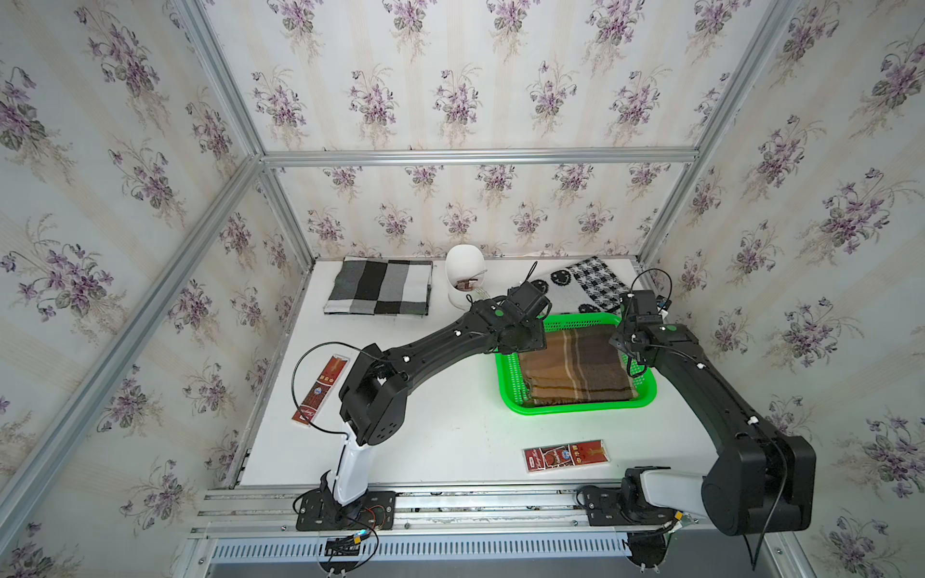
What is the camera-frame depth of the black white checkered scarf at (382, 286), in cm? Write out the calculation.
Physical span ≈ 31.0 cm
Edge pixels: (334, 286), (429, 286)
Span in pixels = 429 - 334 = 95 px
Focal length ≈ 350 px
Depth = focal length × physical span / span in pixels = 350 × 31.0 / 95 = 114.2 cm
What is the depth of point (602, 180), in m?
1.060
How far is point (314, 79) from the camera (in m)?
0.835
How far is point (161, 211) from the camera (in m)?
0.675
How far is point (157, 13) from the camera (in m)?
0.670
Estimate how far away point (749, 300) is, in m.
0.844
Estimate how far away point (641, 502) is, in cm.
64.4
